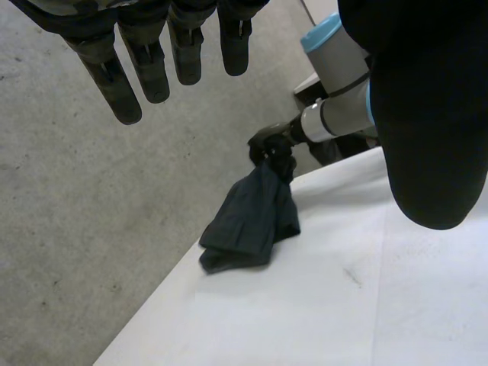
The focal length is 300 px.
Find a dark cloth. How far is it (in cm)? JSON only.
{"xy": [256, 216], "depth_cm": 55.5}
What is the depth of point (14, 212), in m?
0.559
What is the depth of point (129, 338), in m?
0.581
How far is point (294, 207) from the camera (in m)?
0.581
